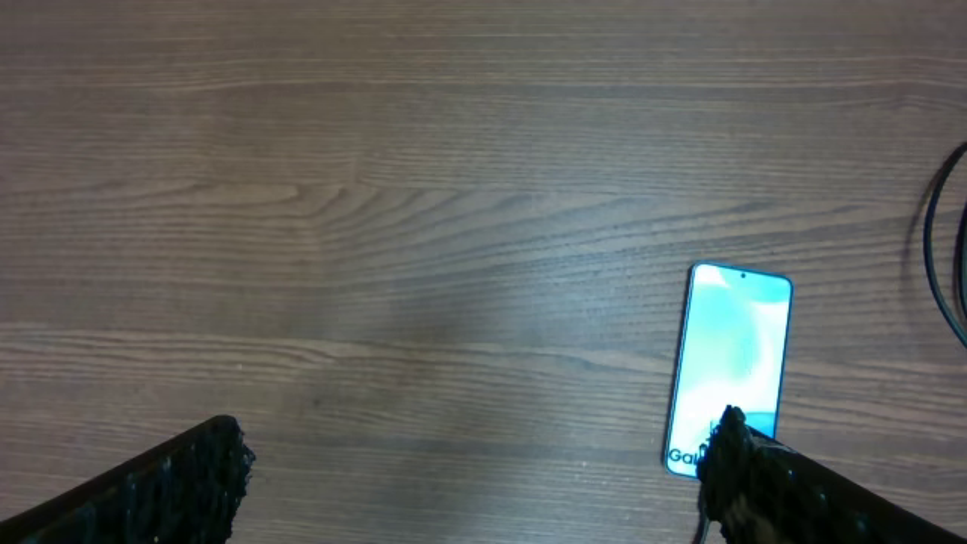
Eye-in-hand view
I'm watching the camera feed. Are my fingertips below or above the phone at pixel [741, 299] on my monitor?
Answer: In the image, the fingertips are below the phone at pixel [741, 299].
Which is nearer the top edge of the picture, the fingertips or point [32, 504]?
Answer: The fingertips are nearer the top of the picture than point [32, 504].
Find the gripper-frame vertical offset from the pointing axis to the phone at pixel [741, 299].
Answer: You'd move 10.6 cm down.
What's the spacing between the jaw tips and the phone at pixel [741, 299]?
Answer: About 33.1 cm from the phone.
